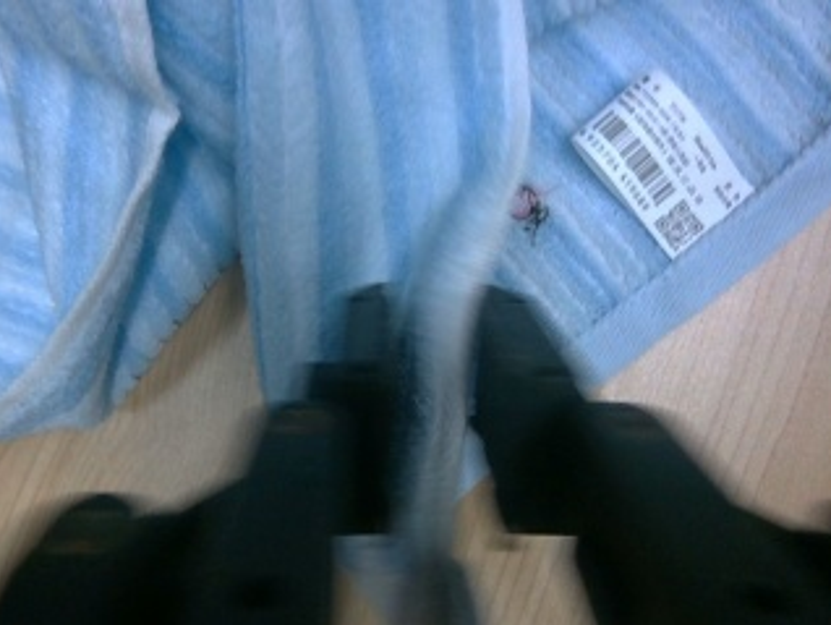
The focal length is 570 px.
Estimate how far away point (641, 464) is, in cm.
6.3
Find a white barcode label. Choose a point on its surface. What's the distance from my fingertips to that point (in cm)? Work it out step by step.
Where the fingertips would meet: pixel (427, 351), depth ≈ 11.4 cm
White barcode label: pixel (662, 163), depth ≈ 14.7 cm
Forward = object depth − fingertip depth = 14.7 − 11.4 = 3.3 cm
Right of the fingertips ≈ 6.4 cm
Down from the fingertips ≈ -4.7 cm
Total distance = √(forward² + right² + down²) = √(3.3² + 6.4² + (-4.7)²) = 8.6 cm
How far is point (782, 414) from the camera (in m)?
0.145
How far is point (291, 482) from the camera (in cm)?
6.3
